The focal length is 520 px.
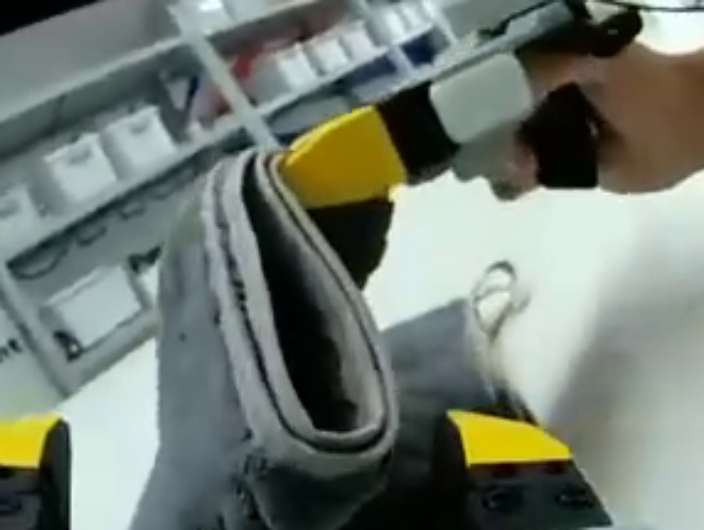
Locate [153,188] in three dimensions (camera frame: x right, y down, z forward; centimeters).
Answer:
(-115.6, -43.8, 288.2)

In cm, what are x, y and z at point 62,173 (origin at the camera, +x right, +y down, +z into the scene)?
(-121.6, -36.7, 194.3)

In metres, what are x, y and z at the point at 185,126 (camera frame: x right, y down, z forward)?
(-1.025, -0.854, 3.051)

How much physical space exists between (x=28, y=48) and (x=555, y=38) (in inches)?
131.01

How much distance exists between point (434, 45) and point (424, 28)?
0.78m

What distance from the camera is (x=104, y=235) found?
8.695 ft

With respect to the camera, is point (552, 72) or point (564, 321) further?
point (564, 321)

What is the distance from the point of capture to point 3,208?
6.300 feet

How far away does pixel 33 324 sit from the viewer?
1803mm

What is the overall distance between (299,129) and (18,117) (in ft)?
7.08

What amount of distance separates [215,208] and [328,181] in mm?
40

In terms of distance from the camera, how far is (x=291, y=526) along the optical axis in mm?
117

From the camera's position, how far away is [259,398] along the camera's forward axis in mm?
111

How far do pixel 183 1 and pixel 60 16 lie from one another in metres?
0.92

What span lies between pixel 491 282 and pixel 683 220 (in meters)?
0.14

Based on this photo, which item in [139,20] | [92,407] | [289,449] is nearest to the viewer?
[289,449]

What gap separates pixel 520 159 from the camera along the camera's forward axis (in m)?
0.21

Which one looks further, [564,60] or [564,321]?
[564,321]

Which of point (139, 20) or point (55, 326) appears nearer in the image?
point (55, 326)

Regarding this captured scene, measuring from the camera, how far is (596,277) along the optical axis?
27.0cm

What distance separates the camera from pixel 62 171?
194.5 cm

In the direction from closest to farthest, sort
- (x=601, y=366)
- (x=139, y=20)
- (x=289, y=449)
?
1. (x=289, y=449)
2. (x=601, y=366)
3. (x=139, y=20)

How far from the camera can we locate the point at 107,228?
266.3 centimetres
